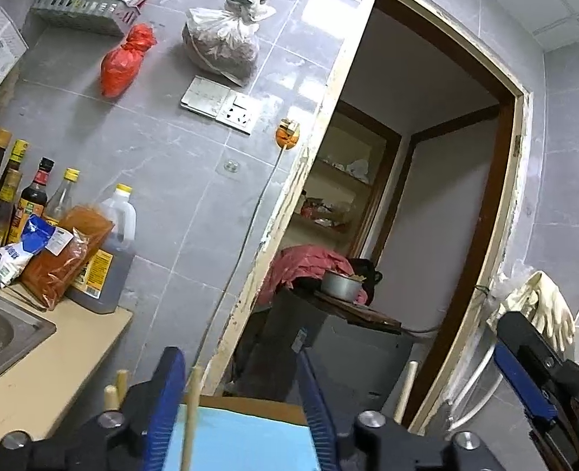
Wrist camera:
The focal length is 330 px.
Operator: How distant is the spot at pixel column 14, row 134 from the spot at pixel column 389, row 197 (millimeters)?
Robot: 1992
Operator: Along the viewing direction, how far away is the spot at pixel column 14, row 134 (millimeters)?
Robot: 563
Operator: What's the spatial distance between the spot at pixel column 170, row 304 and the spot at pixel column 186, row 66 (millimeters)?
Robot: 544
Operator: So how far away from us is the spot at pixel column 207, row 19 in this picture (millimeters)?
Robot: 591
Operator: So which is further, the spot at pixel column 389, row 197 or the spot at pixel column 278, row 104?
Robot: spot at pixel column 389, row 197
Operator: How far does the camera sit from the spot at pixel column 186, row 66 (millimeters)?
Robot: 673
